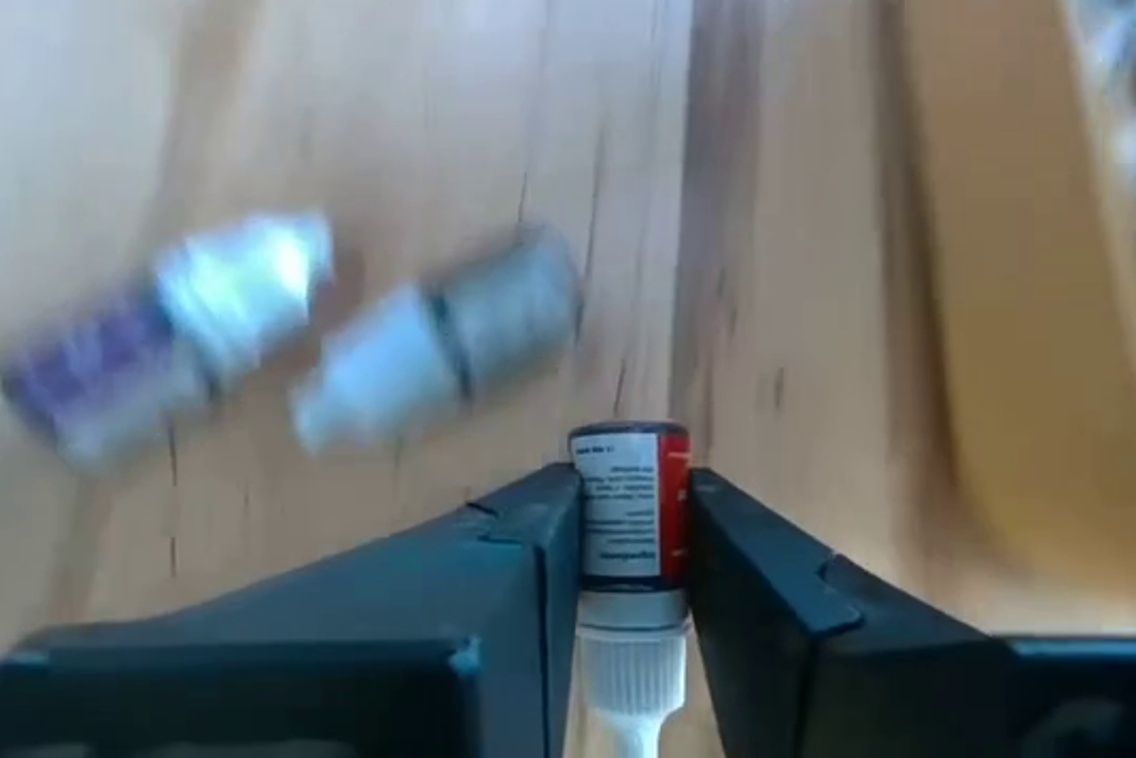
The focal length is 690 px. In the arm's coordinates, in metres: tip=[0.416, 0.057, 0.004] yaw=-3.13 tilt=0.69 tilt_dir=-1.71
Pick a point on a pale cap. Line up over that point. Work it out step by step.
Pale cap: at (627, 674)
Where the gripper would land: (639, 492)
Error right in the picture ≈ -0.004 m
Error up in the picture ≈ -0.026 m
Picture right, in the arm's axes = (cos(yaw), sin(yaw)) = (cos(-3.13), sin(-3.13)) = (-1.000, -0.012)
Picture up, in the arm's axes = (-sin(yaw), cos(yaw)) = (0.012, -1.000)
Move = error right * picture right + error up * picture up = -0.004 * (-1.000, -0.012) + (-0.026) * (0.012, -1.000) = (0.004, 0.026) m
Goal = tip + move = (0.416, 0.057) + (0.004, 0.026) = (0.420, 0.083) m
Distance to move = sqrt(0.004^2 + 0.026^2) = 0.026 m
Already lined up (within 0.02 m)? 0.026 >= 0.02, so no
